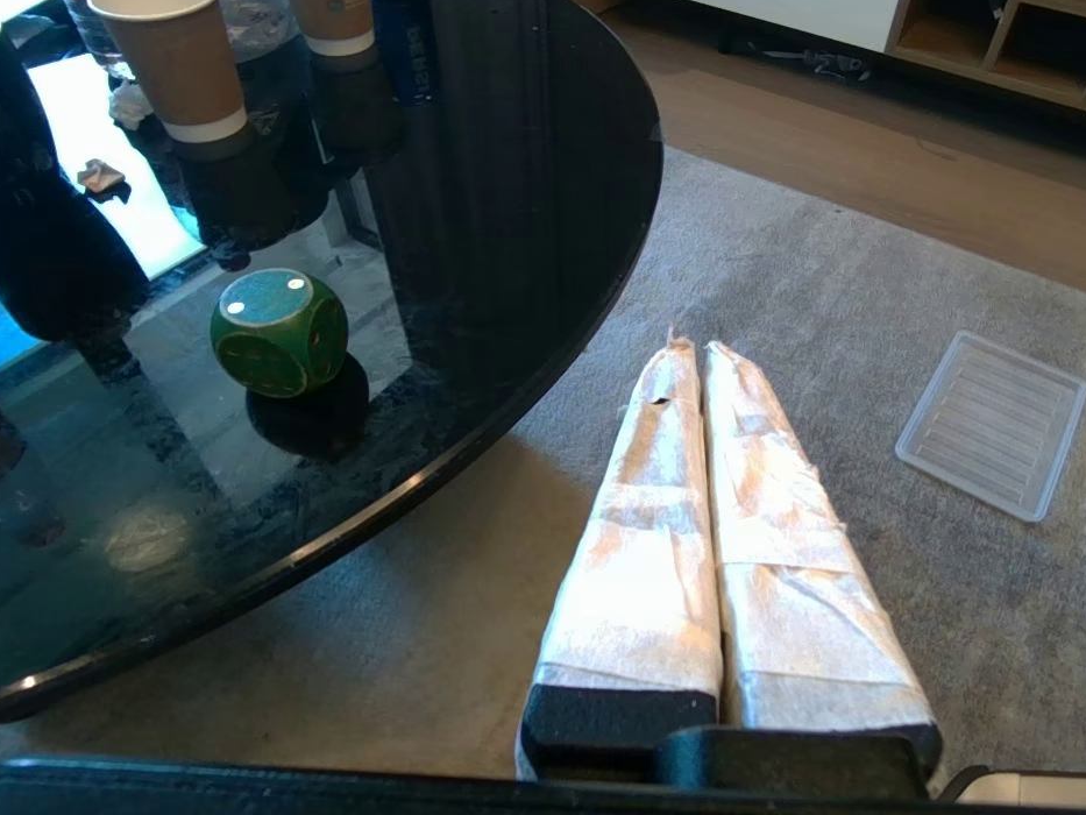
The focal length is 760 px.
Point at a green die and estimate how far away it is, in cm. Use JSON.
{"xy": [281, 327], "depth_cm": 37.0}
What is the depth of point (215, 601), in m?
0.327
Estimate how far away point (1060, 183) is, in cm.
139.6
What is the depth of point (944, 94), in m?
1.611
